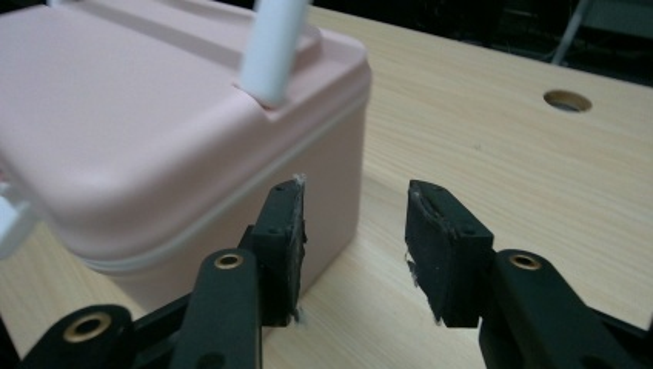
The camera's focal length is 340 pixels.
<question>Need depth of the spot at pixel (592, 225) from the camera. Reply in plain English.</question>
<answer>The spot at pixel (592, 225) sits 10.3 inches from the camera.</answer>
<question>What depth does the camera see the spot at pixel (492, 154) at? Reply in plain English.</question>
<answer>In this image, the depth of the spot at pixel (492, 154) is roughly 12.8 inches.</answer>
<question>Find the distance between the spot at pixel (56, 239) and the camera. Reply in plain English.</question>
<answer>From the lens, the spot at pixel (56, 239) is about 10.9 inches away.</answer>
<question>Is the spot at pixel (65, 199) in excess of 5.9 inches from the lens?</question>
<answer>No.</answer>
<question>How far are the spot at pixel (492, 154) and the spot at pixel (56, 239) from each other? Reply in plain English.</question>
<answer>The segment joining the spot at pixel (492, 154) and the spot at pixel (56, 239) has a length of 15.7 inches.</answer>
<question>Which is nearer to us in this shot, the spot at pixel (154, 205) or the spot at pixel (367, 292)? Reply in plain English.</question>
<answer>Measured from the camera, the closer of the spot at pixel (154, 205) and the spot at pixel (367, 292) is the spot at pixel (154, 205).</answer>
<question>Could you check if the spot at pixel (641, 123) is closer to the camera than 34 inches?</question>
<answer>Yes.</answer>
